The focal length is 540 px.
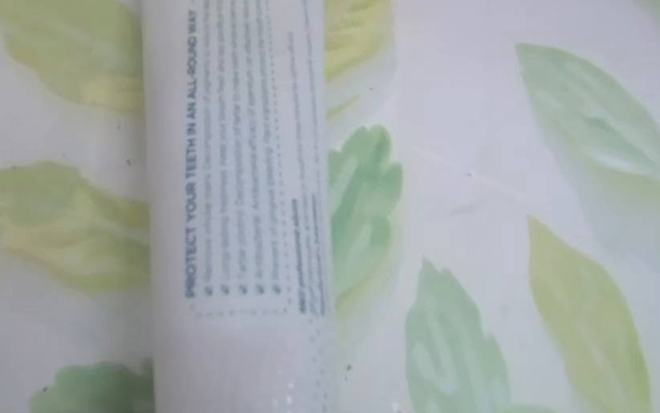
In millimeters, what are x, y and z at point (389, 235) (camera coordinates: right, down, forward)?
(12, 5, 122)

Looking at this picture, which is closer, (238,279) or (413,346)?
(238,279)

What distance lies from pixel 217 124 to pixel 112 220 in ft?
0.091

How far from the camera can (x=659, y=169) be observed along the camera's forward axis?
0.480 feet

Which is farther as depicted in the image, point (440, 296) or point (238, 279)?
point (440, 296)

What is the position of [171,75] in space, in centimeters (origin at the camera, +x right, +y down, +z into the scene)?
(-3.3, -2.6, 10.7)

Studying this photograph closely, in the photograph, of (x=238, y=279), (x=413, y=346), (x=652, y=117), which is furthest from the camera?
(x=652, y=117)

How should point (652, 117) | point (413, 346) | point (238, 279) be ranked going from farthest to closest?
point (652, 117), point (413, 346), point (238, 279)

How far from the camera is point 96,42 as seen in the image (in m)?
0.111

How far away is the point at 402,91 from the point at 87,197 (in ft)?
0.247

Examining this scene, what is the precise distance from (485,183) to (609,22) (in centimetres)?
6.2

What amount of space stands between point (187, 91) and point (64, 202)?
0.032 m

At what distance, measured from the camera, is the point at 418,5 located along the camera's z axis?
13.8 centimetres

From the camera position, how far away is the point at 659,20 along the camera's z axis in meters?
0.159

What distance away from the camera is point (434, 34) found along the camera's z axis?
13.8cm

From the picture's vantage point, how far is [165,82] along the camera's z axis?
0.107 m

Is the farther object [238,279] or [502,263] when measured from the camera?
[502,263]

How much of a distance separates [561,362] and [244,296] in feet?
0.242

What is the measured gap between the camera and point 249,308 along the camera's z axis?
9.1 centimetres

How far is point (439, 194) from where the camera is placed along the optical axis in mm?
128

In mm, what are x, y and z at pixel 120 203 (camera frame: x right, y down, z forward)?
(-43, -1, 105)

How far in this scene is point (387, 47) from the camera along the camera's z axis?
133 millimetres
